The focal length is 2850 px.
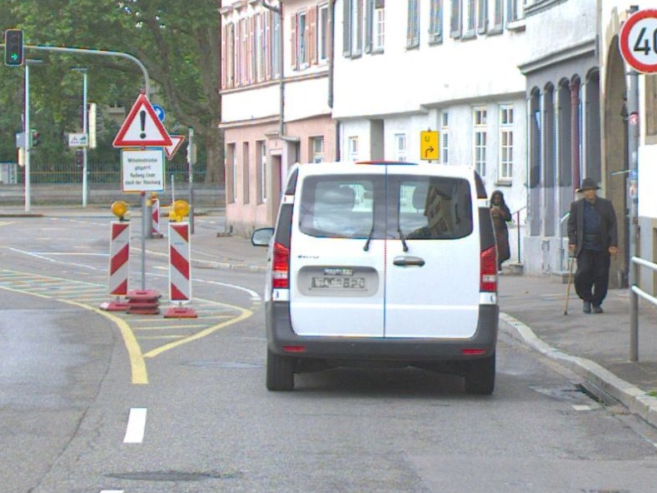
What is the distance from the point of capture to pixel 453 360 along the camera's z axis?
21.9 m

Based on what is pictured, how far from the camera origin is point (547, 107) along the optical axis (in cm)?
5795

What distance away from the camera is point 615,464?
1798 cm

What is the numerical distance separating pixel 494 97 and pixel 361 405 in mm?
38697

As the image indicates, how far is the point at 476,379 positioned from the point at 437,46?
43.1 metres

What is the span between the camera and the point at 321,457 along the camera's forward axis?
17.6 metres

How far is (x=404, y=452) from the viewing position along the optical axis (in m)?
18.2

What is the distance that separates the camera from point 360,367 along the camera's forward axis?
868 inches

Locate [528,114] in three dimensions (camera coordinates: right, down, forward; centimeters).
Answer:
(416, -272, 5929)

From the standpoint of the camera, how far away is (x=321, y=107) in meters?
76.6

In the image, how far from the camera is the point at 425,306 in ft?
72.1

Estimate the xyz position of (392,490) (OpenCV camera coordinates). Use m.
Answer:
(0.35, 1.32, 15.59)

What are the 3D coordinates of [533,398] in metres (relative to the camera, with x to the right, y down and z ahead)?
(1.70, 1.26, 23.68)

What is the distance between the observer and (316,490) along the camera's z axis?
15559mm
